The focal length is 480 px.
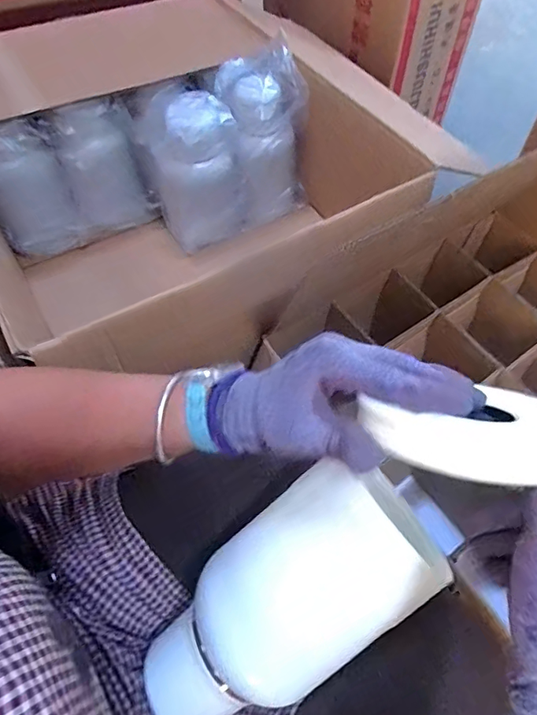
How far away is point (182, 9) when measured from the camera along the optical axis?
0.897 metres

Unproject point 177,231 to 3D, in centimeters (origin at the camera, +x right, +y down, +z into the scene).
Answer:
(-15.6, -22.3, 83.1)

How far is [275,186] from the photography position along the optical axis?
848 millimetres

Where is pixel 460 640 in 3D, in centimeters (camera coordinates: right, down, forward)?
(14.9, 21.6, 37.4)

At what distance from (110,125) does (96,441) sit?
1.960 ft

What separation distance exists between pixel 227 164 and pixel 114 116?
0.185m

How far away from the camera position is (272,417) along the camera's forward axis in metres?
0.297

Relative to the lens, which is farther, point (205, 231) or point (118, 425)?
point (205, 231)

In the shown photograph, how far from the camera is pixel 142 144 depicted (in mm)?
811

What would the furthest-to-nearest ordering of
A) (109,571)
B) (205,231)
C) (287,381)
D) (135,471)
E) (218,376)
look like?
(205,231), (135,471), (109,571), (218,376), (287,381)

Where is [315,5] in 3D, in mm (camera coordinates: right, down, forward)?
(127, -959, 1223)

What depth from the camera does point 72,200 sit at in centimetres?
80.9

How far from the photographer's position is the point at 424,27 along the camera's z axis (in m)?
0.964

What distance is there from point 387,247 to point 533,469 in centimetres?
43.8

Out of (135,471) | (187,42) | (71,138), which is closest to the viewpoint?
(135,471)

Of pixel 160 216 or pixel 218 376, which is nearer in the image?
pixel 218 376

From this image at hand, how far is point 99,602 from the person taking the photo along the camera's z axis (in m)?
0.424

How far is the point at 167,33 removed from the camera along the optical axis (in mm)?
917

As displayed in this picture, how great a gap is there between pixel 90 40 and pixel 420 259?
72.5cm

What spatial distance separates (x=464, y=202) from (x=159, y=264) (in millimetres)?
552

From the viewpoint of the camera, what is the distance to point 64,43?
84.5cm

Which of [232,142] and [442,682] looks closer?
[442,682]

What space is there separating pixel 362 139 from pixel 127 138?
420 millimetres
